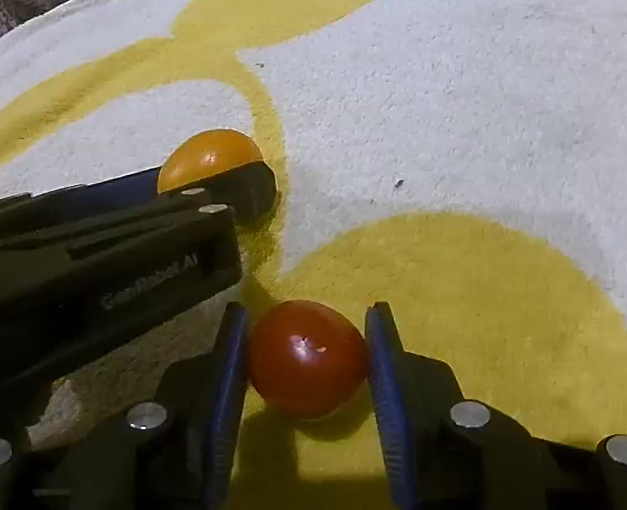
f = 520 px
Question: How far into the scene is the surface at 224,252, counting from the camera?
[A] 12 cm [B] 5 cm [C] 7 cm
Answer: [A] 12 cm

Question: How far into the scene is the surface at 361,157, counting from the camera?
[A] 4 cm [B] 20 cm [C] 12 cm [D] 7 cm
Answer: [B] 20 cm

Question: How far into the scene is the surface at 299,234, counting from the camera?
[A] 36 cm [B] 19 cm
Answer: [B] 19 cm

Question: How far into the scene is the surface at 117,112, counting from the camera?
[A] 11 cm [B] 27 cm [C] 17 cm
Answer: [B] 27 cm

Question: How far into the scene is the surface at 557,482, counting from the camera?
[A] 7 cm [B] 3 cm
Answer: [A] 7 cm

